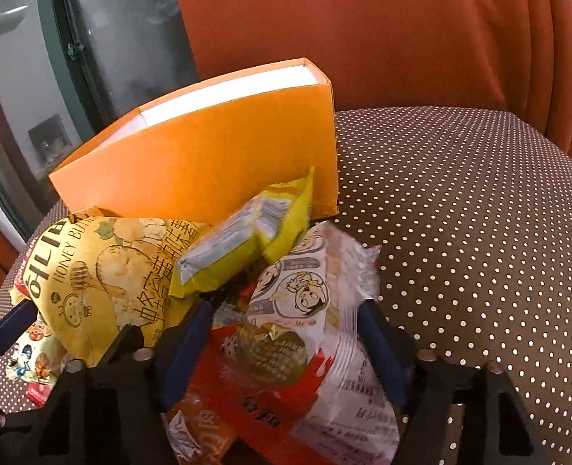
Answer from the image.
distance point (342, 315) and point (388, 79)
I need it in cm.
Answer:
Looks like 43.5 cm.
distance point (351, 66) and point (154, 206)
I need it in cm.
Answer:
Looks like 37.6 cm.
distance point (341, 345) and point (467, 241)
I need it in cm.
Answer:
Looks like 15.9 cm.
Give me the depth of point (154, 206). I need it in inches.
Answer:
Maybe 7.6 in.
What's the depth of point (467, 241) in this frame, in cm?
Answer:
Looks like 17.4 cm.
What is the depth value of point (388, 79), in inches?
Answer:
Somewhere near 14.4 in.
